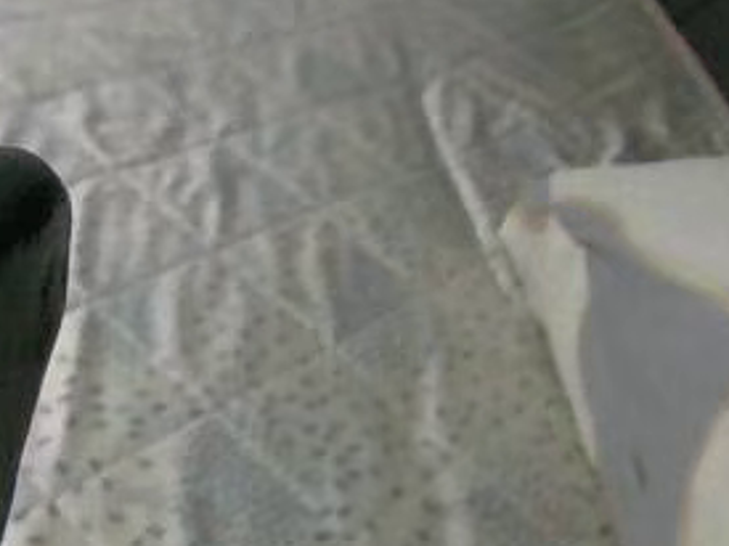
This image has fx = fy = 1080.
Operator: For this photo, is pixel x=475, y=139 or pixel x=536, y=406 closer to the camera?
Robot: pixel x=536, y=406
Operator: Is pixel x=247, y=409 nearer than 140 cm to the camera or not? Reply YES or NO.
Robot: YES
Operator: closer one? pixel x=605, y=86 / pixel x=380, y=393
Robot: pixel x=380, y=393
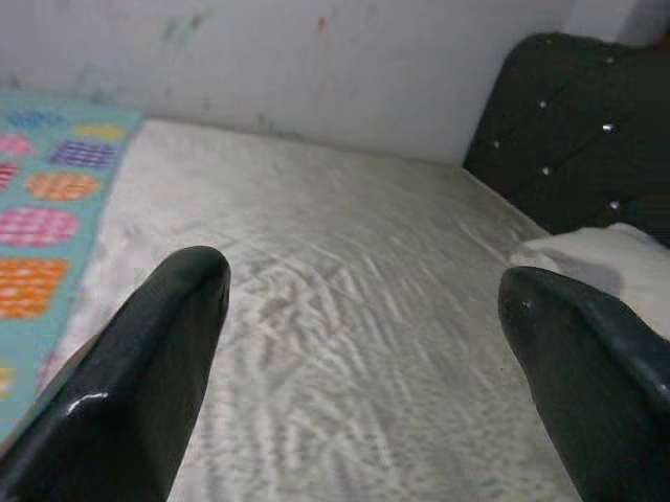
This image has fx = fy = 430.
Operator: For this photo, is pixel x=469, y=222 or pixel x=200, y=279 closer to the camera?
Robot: pixel x=200, y=279
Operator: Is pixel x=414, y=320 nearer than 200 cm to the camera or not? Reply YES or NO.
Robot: YES
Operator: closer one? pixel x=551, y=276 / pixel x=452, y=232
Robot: pixel x=551, y=276
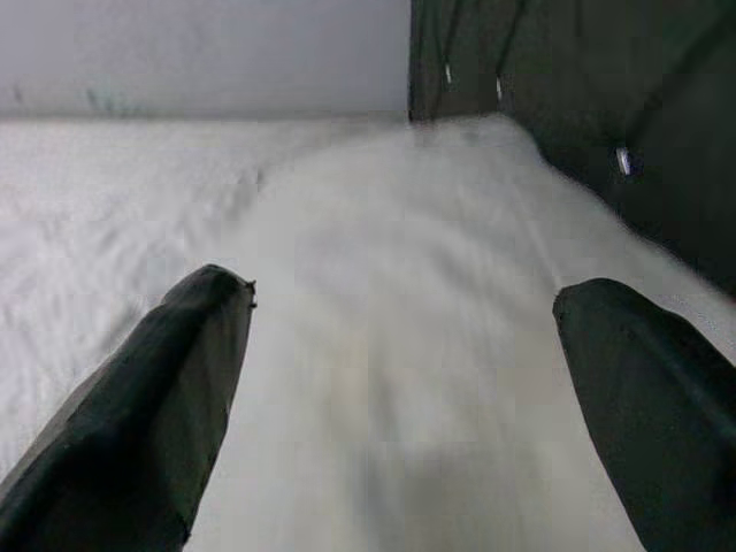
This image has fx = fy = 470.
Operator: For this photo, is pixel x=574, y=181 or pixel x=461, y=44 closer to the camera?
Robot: pixel x=574, y=181
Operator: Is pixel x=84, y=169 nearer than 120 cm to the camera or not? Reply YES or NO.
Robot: YES
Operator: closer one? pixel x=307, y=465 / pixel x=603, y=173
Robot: pixel x=307, y=465
